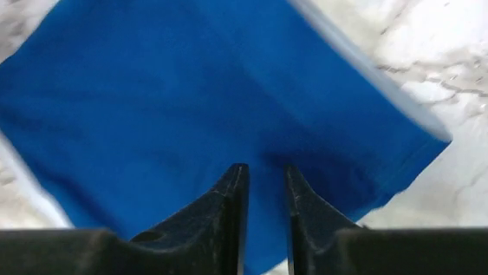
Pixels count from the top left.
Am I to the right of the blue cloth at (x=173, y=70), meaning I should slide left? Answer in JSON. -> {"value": true}
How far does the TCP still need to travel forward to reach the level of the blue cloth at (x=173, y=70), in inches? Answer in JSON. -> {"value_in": 1.7}
